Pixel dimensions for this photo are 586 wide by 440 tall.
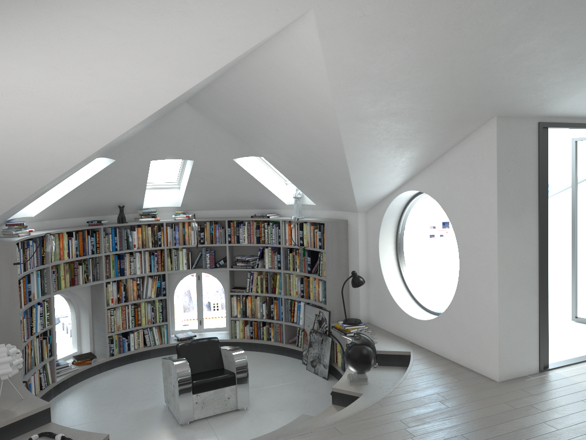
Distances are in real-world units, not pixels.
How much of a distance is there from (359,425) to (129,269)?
182 inches

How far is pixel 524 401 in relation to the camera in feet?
14.1

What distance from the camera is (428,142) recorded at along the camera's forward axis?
16.0 ft

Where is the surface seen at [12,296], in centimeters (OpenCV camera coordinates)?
(-294, 96, 532)

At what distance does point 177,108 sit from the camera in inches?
234

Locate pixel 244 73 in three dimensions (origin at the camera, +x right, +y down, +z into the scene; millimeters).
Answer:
(-404, -1082, 4192)

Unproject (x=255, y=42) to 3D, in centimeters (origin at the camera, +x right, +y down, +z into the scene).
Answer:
(-22, -96, 298)

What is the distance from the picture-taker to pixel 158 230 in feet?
25.1

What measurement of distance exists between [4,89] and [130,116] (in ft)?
2.53

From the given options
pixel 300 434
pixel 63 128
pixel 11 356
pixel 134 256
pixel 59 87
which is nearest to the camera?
pixel 59 87

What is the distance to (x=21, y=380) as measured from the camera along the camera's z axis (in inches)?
200

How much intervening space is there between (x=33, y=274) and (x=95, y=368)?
1788mm

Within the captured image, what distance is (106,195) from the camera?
697 centimetres

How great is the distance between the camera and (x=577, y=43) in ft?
12.0

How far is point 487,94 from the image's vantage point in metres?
4.17

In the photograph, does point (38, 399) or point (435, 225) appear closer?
point (38, 399)

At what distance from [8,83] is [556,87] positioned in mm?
4116

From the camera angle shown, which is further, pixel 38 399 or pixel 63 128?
pixel 38 399

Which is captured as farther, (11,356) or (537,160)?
(537,160)

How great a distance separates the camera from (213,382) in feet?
18.5

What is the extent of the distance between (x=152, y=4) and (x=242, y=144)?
3820mm

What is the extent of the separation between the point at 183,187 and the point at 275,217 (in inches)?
57.7

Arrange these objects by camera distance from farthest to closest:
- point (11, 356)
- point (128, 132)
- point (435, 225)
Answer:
point (435, 225), point (11, 356), point (128, 132)
